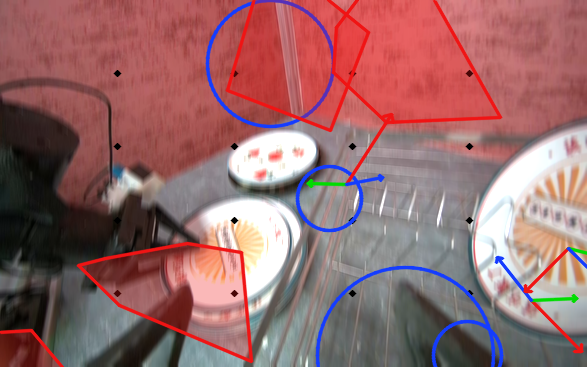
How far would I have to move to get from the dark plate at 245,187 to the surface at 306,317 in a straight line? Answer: Roughly 10.0 inches in a straight line.
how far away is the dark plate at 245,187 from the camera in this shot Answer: About 16.8 inches from the camera.
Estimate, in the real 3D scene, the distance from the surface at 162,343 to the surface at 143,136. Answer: My estimate is 22.7 inches.
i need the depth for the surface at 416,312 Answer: Its depth is about 3.0 inches.
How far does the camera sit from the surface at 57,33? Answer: Roughly 15.2 inches from the viewpoint.
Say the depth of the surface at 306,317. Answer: Around 9.7 inches.
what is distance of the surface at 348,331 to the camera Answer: Maybe 9.1 inches.
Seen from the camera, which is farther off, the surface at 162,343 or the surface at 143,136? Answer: The surface at 143,136 is further.
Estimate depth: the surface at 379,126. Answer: Estimated at 23.3 inches.
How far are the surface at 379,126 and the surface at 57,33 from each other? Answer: Roughly 28.7 inches in a straight line.
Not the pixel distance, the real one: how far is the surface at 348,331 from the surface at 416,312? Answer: Roughly 7.6 inches in a straight line.
